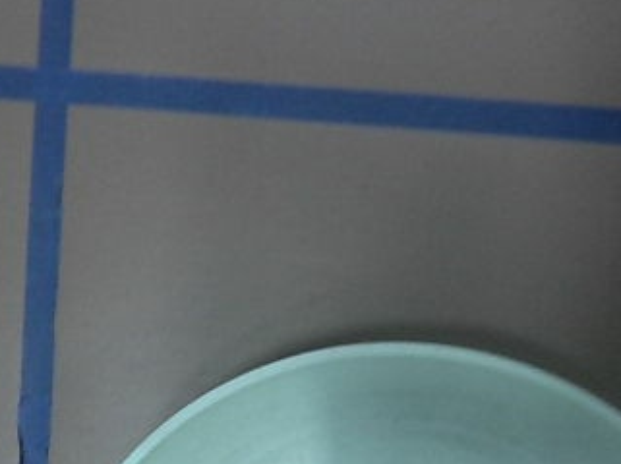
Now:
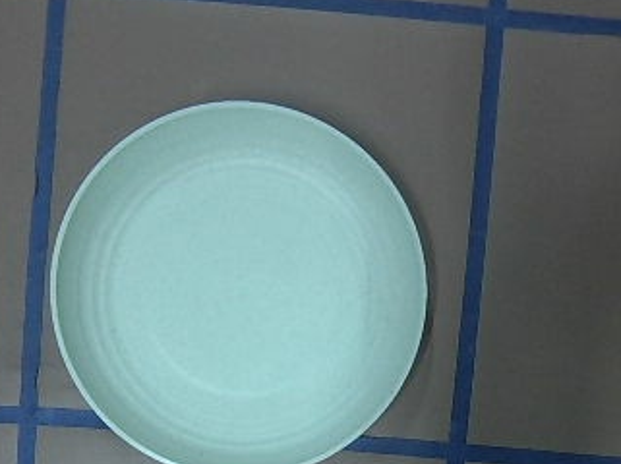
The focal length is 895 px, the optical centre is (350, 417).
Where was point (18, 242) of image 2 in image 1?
out of view
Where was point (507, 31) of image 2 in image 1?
out of view
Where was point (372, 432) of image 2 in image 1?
out of view
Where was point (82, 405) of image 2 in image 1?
out of view
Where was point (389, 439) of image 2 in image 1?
out of view
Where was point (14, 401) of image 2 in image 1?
out of view
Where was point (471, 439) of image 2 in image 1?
out of view
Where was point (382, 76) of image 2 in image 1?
out of view
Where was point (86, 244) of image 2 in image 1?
out of view
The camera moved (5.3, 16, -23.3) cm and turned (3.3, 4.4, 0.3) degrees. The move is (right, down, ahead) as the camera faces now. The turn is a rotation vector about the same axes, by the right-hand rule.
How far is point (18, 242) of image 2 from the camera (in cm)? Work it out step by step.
In image 1: out of view, so can't triangulate
Depth ~ 50.0 cm
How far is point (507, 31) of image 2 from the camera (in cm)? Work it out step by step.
In image 1: out of view, so can't triangulate
Depth ~ 49.2 cm
